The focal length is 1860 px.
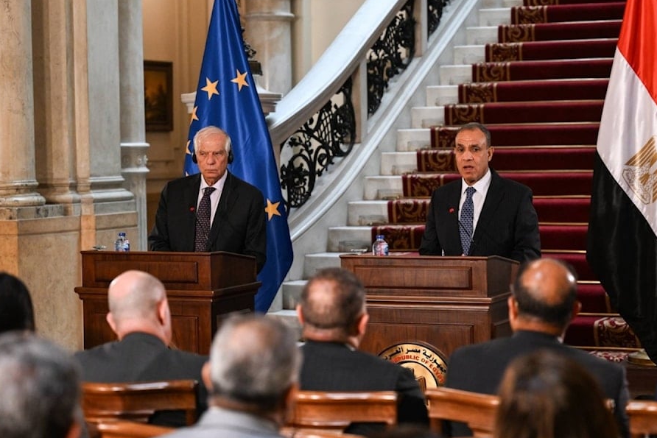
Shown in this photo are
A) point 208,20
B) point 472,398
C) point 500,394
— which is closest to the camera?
point 500,394

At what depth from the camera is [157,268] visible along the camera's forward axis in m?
8.10

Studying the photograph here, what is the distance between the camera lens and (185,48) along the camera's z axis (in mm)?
21026

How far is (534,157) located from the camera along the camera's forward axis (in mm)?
13228

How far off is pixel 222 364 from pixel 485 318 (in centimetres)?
419

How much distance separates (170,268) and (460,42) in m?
8.27

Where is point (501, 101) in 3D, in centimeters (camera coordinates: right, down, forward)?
(137, -93, 1473)

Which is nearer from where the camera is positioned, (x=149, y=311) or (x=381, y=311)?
(x=149, y=311)

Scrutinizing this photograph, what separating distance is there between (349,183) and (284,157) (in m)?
0.53

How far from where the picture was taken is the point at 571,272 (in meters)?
5.33

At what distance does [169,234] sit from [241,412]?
5528mm

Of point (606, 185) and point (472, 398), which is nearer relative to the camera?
point (472, 398)

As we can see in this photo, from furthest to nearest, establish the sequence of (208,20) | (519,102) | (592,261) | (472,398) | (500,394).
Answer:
(208,20), (519,102), (592,261), (472,398), (500,394)

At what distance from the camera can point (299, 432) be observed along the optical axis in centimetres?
453

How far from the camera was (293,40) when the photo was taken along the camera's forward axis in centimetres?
1989

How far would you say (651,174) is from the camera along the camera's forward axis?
31.9 ft

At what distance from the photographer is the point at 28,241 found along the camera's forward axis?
10273 millimetres

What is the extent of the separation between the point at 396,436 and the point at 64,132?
8.25 m

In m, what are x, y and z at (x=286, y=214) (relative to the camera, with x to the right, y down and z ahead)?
(-0.26, -0.03, 11.82)

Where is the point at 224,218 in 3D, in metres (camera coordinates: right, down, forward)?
(-0.50, 0.00, 8.83)

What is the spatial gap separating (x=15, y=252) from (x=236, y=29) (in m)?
2.12

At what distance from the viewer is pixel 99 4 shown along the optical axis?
11.1 metres

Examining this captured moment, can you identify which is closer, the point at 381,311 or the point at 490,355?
the point at 490,355
